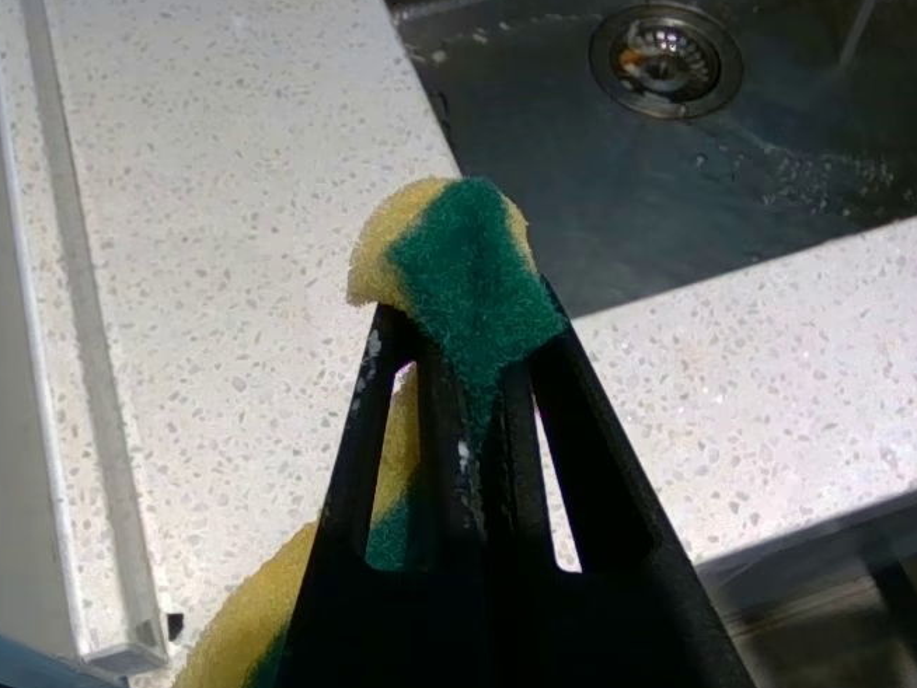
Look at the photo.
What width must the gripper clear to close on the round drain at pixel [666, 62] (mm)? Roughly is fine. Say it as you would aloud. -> one hundred fourteen millimetres
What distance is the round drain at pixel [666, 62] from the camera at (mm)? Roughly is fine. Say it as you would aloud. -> six hundred seventy-eight millimetres
